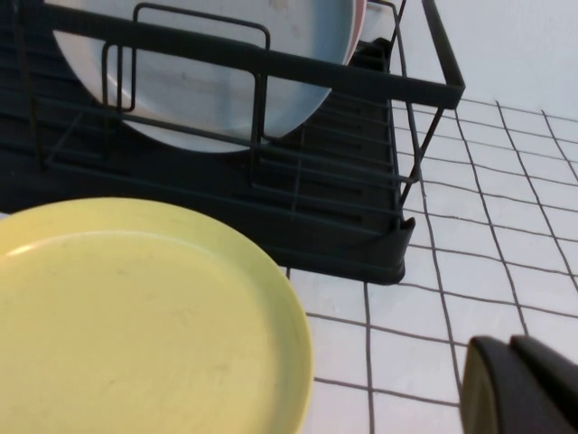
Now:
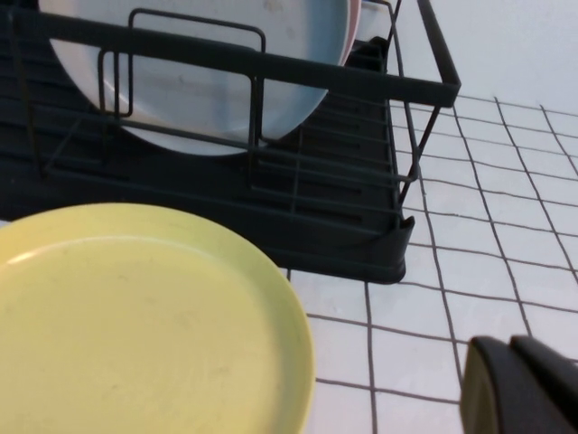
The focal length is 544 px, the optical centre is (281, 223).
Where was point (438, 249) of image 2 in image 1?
[438, 251]
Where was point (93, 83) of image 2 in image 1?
[96, 77]
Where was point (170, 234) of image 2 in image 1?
[170, 230]
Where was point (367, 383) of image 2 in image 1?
[364, 384]
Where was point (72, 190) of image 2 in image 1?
[73, 184]
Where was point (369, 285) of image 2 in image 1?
[369, 285]
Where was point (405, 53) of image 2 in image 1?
[409, 54]
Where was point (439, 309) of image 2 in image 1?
[437, 311]
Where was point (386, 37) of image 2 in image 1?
[389, 38]
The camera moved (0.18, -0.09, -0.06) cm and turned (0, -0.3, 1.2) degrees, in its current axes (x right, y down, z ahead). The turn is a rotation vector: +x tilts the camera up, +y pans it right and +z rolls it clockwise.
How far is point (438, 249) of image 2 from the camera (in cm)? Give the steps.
Same point in image 1: (438, 251)
Lens distortion: small
Corrected for the turn = (438, 251) rotated by (0, 0.3, -1.2) degrees = (442, 248)
Shift in x = 442 − 438 = 4 px, too small to triangulate
Depth ≈ 38.0 cm
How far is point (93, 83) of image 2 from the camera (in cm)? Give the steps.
Same point in image 1: (96, 77)
Lens distortion: small
Corrected for the turn = (96, 77) rotated by (0, 0.3, -1.2) degrees = (96, 81)
Shift in x = 96 − 93 = 3 px, too small to triangulate
Depth ≈ 36.0 cm
